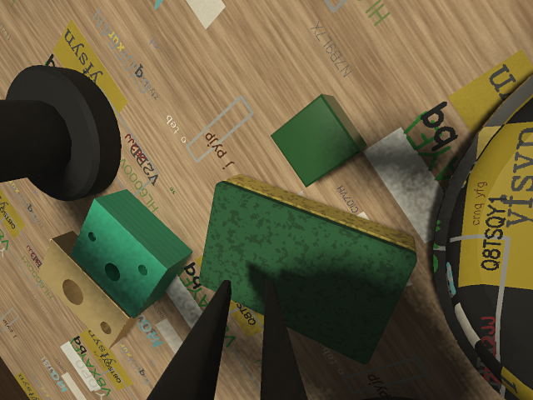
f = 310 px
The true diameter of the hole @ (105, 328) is 1.1 cm.
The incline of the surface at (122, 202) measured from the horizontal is 90 degrees.
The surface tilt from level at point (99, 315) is 0 degrees.
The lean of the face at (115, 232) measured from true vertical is 90 degrees.
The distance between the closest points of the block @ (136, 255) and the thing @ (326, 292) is 2.1 cm.
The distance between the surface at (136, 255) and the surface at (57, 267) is 10.1 cm.
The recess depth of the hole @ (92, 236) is 0.3 cm.
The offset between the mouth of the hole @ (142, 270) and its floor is 0.5 cm.
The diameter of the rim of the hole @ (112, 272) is 1.3 cm.
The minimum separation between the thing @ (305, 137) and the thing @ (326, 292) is 1.3 cm.
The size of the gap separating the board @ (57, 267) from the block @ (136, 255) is 1.7 cm.
